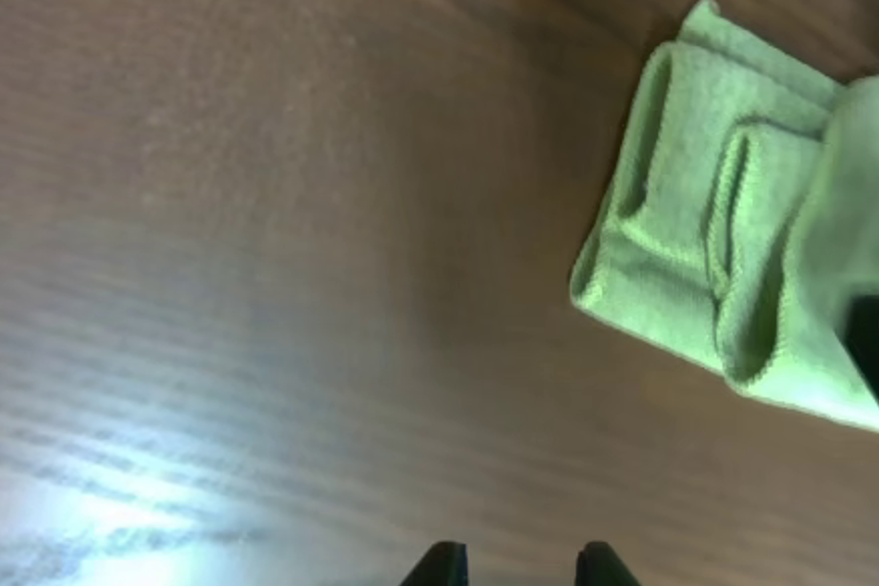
Using the camera on my hand, how far up or down is the cloth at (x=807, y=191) from where I point? Tell me briefly.
Should be 1.9 cm up.
In gripper-forward terms, how far away is the cloth from the tips? Answer in a sentence.
That'd be 16.2 cm.
Could you work out how far sideways the hand needs to shift to line up with the cloth? Tell me briefly.
About 10.4 cm to the right.
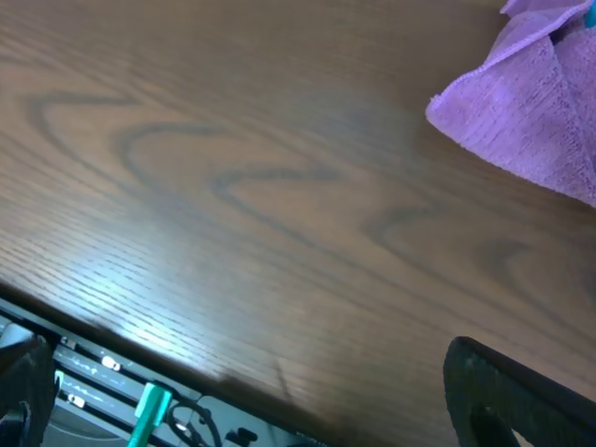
Using the camera on my hand, how far up or down is the cloth at (x=543, y=111) from where I point? Tell me briefly.
Should be 2.6 cm up.
In gripper-forward terms, how far away is the cloth at (x=543, y=111) from the tips? Answer in a sentence.
That'd be 21.2 cm.
Could you work out how far sideways the hand needs to shift to line up with the cloth at (x=543, y=111)? Tell me briefly.
About 20.6 cm to the right.
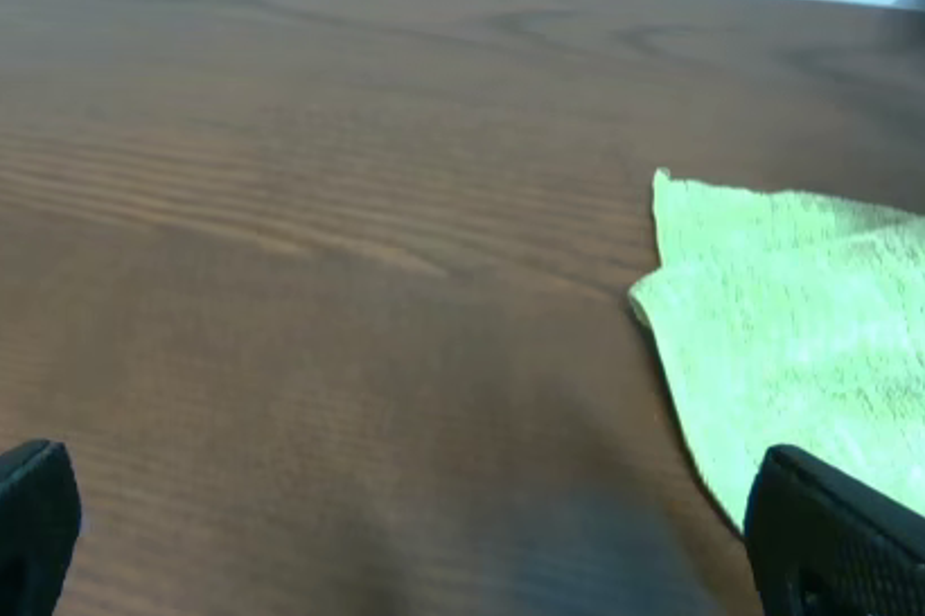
In gripper-forward terms, how far away is the cloth at (x=885, y=337) from the tips? Answer in a sentence.
That'd be 17.5 cm.
Could you work out how far sideways the hand needs to shift to line up with the cloth at (x=885, y=337)? Tell me briefly.
About 19.5 cm to the right.
